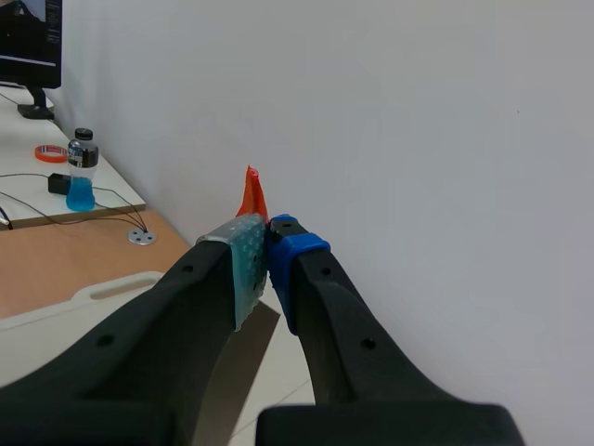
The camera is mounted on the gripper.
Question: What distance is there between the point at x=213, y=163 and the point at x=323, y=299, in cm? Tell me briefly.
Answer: It's about 85.2 centimeters.

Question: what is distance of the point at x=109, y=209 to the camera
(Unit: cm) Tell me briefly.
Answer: Looks like 102.2 centimeters.

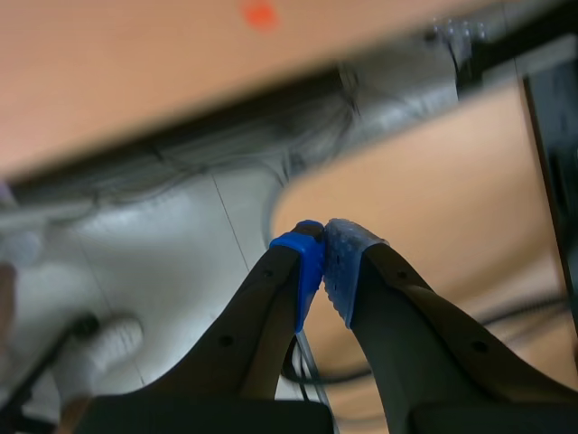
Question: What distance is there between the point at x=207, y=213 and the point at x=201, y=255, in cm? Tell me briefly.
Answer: It's about 12.3 centimeters.

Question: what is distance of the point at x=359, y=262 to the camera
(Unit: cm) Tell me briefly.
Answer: Looks like 10.5 centimeters.

